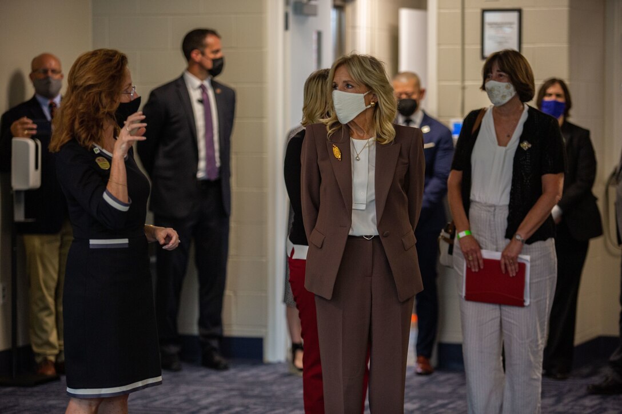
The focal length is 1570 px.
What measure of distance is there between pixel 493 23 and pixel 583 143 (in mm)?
891

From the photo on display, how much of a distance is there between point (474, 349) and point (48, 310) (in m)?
3.17

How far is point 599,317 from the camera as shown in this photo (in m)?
9.73

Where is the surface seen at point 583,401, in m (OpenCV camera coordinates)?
(1.35, 0.96, 7.77)

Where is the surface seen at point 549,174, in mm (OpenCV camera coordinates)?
(932, -127, 6148)

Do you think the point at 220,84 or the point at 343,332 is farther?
the point at 220,84

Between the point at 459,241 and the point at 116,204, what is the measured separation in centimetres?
196

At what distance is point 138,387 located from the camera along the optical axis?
16.8 ft

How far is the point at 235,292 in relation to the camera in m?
9.61

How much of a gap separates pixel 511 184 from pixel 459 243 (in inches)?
15.5

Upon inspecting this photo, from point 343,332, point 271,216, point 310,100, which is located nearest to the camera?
point 343,332

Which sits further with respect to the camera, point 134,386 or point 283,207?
point 283,207

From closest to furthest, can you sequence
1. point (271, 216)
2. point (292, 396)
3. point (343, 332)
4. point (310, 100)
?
point (343, 332), point (310, 100), point (292, 396), point (271, 216)

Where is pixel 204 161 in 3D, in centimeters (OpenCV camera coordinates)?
(-61, -26, 899)

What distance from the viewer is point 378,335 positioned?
5027 mm

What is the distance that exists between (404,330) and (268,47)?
4478mm

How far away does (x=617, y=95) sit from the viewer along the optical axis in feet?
31.0

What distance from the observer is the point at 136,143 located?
9196 millimetres

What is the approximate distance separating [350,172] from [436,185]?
380 cm

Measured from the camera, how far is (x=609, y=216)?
9456mm

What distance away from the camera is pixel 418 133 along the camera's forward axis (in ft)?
17.0

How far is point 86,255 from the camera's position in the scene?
4.97m

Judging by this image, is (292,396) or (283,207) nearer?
(292,396)
